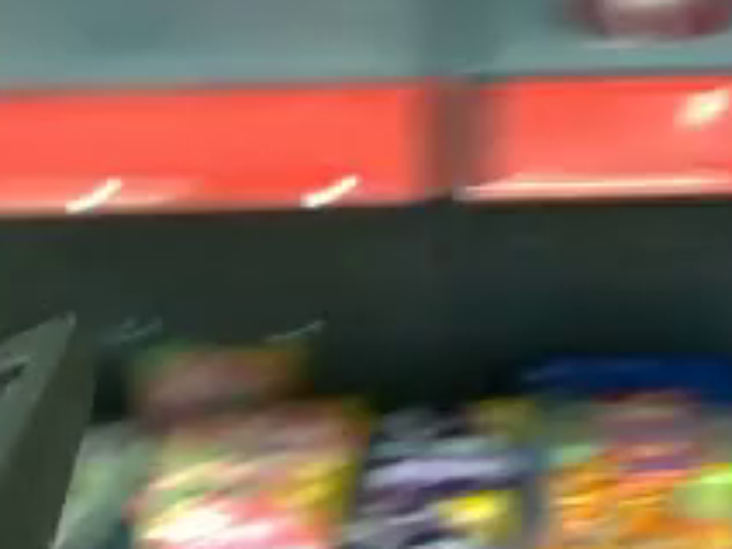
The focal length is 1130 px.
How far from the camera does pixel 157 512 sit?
0.744 m

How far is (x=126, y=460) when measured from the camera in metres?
0.818

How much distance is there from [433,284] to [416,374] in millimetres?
87

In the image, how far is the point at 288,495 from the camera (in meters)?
0.740

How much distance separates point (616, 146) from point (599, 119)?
0.011m

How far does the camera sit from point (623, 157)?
1.293ft

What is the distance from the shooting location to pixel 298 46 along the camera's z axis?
1.388 feet

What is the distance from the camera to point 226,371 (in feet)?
2.817

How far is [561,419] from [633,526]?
0.104m

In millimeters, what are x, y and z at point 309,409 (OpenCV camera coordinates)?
(-40, 104, 836)

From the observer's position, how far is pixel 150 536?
0.733 meters

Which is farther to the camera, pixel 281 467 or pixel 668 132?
pixel 281 467

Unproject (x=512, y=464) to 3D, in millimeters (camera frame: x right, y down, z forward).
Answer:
(105, 135, 768)

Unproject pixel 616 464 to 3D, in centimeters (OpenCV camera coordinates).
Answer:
(17.3, 13.1, 74.2)

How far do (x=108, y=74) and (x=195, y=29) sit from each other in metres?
0.046

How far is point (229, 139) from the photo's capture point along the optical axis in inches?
16.14

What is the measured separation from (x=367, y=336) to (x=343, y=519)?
149 millimetres

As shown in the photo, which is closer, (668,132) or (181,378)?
(668,132)

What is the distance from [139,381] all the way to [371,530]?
238 millimetres

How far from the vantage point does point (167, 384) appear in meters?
0.870

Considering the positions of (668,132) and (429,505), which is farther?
(429,505)
